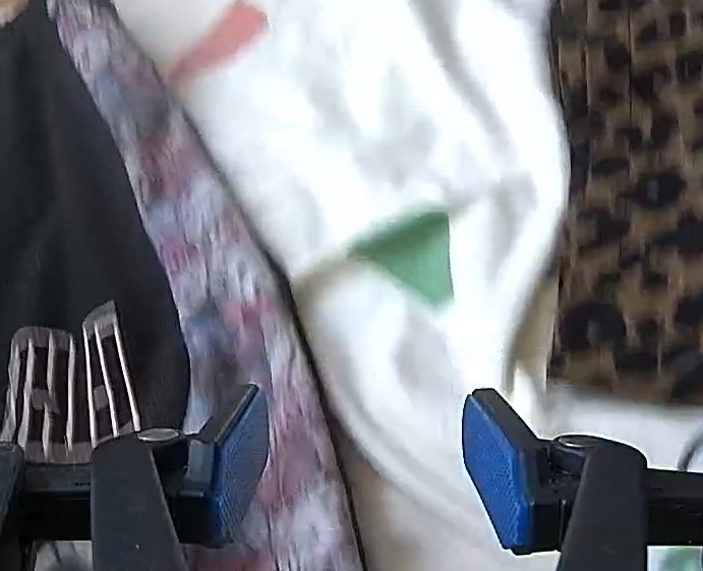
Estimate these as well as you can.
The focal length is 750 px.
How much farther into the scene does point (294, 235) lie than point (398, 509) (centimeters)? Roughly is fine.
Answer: 8 centimetres
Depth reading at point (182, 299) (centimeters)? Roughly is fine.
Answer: 34 centimetres
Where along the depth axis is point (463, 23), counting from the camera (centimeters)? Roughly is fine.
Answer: 41 centimetres
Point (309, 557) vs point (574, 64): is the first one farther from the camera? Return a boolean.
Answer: False
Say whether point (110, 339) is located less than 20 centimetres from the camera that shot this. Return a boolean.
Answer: False
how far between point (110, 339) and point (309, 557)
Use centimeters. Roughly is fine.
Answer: 14 centimetres
